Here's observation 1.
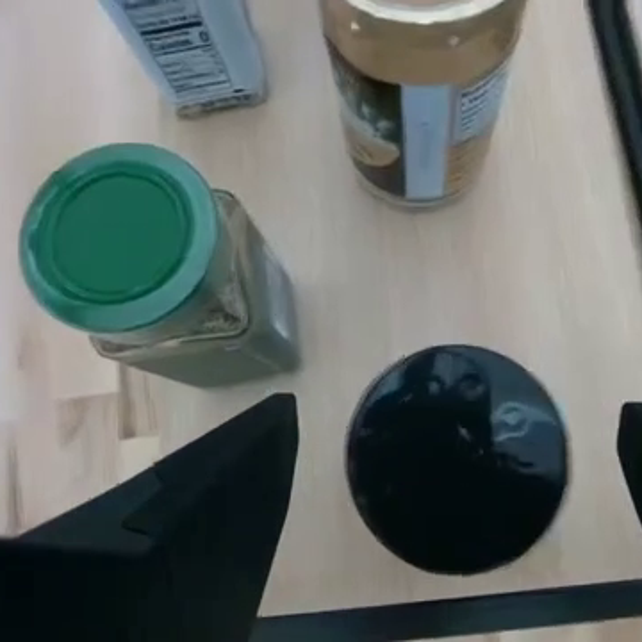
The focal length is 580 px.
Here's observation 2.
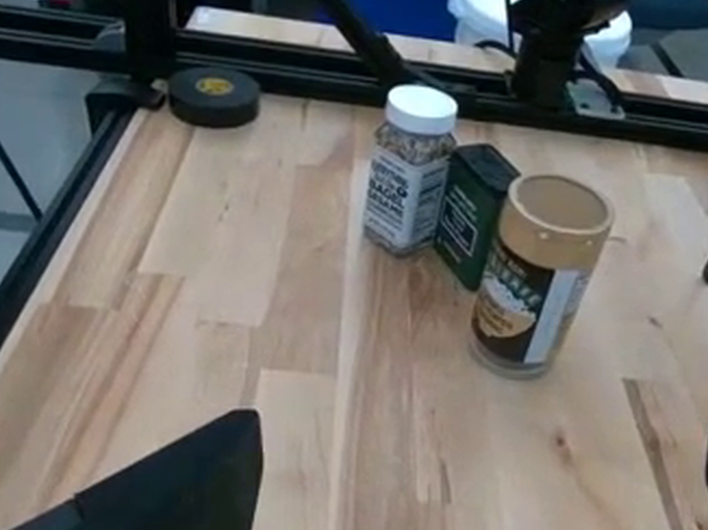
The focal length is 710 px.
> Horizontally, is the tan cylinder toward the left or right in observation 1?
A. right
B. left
A.
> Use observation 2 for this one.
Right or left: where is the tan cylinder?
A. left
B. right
B.
